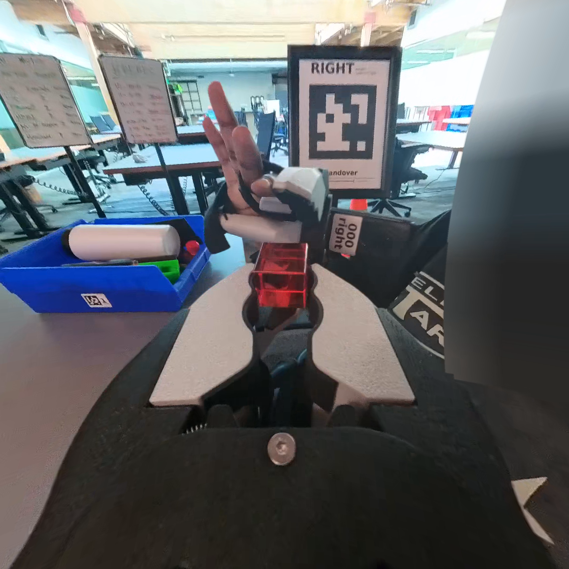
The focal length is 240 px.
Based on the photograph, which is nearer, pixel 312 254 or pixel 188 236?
pixel 312 254

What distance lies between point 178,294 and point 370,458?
1.279 ft

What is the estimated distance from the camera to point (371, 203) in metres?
2.600

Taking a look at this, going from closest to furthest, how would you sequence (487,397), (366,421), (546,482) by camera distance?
(366,421) < (546,482) < (487,397)

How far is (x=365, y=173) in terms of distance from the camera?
56.9 cm

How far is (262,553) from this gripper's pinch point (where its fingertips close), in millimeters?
118

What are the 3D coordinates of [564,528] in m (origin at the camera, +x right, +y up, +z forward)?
(0.163, -0.142, 0.139)

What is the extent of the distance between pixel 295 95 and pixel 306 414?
2.032 feet

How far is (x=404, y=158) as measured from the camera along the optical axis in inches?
83.29

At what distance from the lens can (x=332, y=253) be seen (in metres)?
0.354

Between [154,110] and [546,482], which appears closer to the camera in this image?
[546,482]

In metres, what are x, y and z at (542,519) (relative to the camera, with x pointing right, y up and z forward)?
(0.158, -0.144, 0.146)

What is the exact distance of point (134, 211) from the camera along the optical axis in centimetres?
317.5

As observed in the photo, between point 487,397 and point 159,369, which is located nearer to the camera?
point 159,369

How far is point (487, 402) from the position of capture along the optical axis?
7.43 inches

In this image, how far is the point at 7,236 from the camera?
2609 millimetres

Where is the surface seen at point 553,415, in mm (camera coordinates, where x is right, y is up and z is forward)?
(183, -89, 162)

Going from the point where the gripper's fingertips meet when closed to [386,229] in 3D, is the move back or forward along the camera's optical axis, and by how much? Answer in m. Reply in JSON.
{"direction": "forward", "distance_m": 0.081}

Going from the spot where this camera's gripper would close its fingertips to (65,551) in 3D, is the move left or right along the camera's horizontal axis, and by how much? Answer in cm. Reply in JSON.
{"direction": "left", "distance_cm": 3.4}

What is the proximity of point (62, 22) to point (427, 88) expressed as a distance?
7044mm

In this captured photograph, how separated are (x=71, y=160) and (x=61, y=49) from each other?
6643mm

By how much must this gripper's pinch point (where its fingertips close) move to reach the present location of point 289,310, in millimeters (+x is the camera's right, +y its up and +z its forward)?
(4, -26, 7)

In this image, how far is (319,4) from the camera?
14.874ft

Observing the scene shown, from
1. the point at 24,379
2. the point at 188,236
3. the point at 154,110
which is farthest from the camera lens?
the point at 154,110

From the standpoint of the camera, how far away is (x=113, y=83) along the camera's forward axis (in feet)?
3.446

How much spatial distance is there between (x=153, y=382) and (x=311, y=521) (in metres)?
0.051
